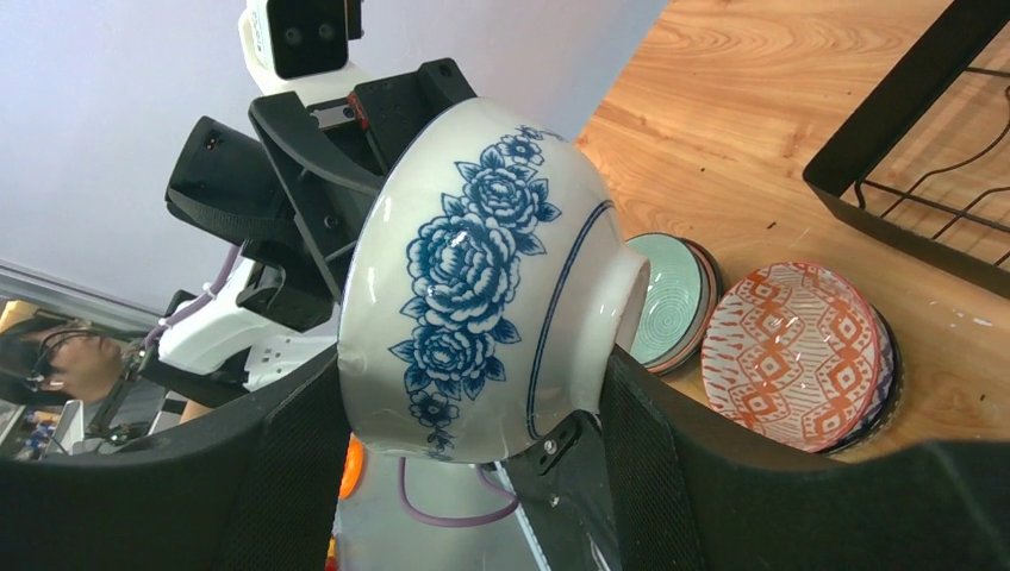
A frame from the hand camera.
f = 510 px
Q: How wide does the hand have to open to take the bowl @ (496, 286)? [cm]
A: ~6.6 centimetres.
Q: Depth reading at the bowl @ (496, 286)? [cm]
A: ~11.5 centimetres.
